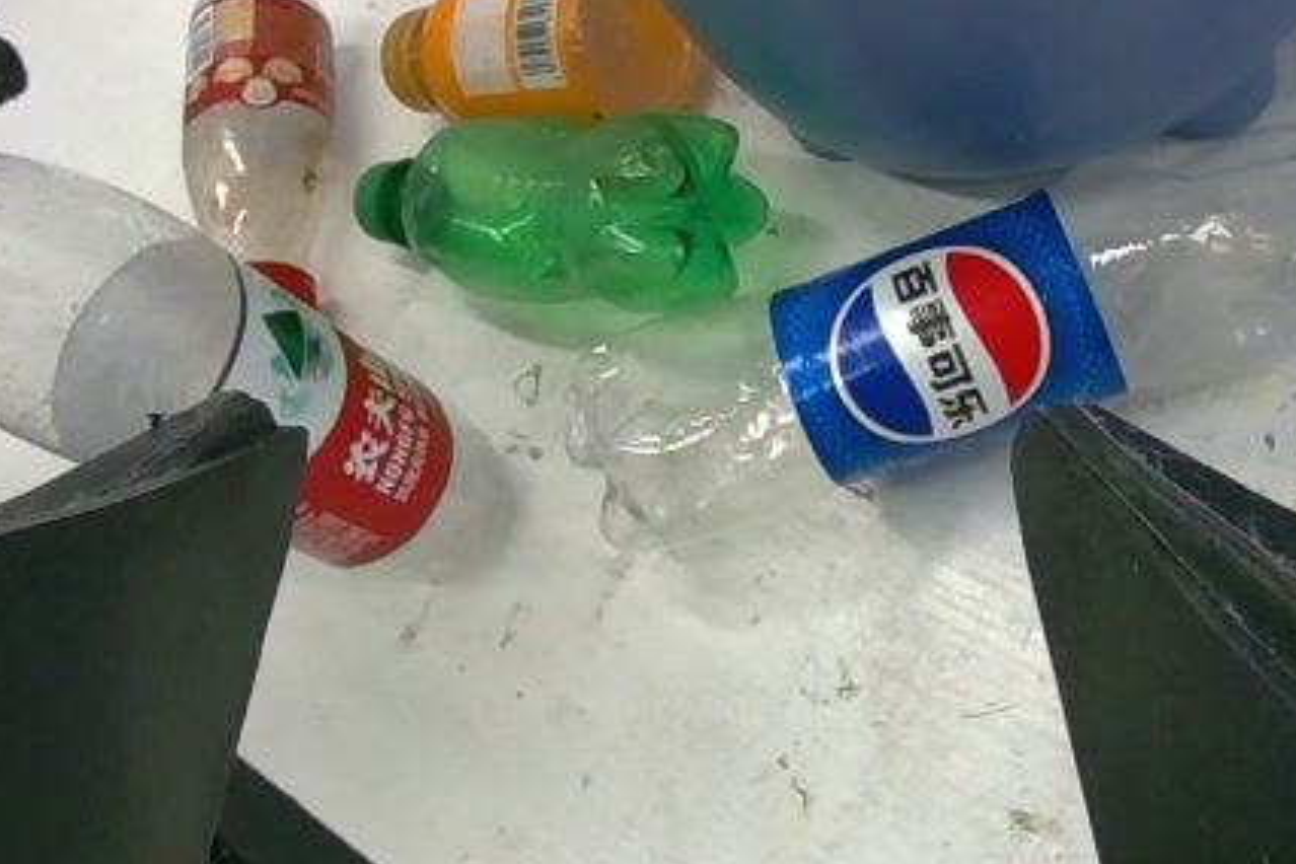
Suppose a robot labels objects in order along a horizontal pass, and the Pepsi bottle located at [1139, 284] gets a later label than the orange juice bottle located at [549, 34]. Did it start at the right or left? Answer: Left.
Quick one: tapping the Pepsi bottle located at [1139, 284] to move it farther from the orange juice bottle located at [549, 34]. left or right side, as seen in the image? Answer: Left.
